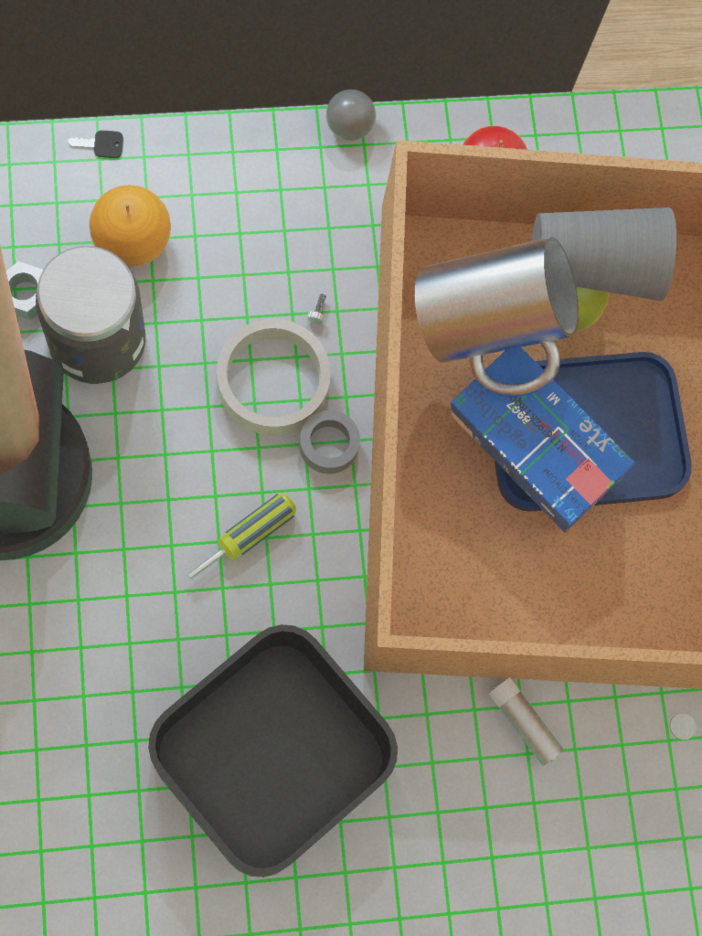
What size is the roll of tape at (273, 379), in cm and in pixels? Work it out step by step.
True size ≈ 9.5 cm
Endpoints: (273, 319), (273, 434)
Size in pixels = 434 − 319 = 115 px
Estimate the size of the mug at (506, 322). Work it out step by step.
True size ≈ 12.1 cm
Endpoints: (425, 342), (578, 306)
Size in pixels = √((578 − 425)² + (342 − 306)²) = 157 px
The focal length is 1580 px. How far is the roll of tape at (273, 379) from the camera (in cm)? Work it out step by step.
Depth = focal length × true size / size in pixels = 1580 × 9.5 / 115 = 130.5 cm
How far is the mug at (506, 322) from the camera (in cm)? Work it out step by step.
Depth = focal length × true size / size in pixels = 1580 × 12.1 / 157 = 121.8 cm
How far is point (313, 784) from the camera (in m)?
1.214
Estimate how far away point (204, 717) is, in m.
1.222
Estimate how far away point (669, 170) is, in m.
1.248
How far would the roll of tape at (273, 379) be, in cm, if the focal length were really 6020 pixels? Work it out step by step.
Depth = focal length × true size / size in pixels = 6020 × 9.5 / 115 = 497.3 cm
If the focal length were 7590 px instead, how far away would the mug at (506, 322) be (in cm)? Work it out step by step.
Depth = focal length × true size / size in pixels = 7590 × 12.1 / 157 = 585.0 cm
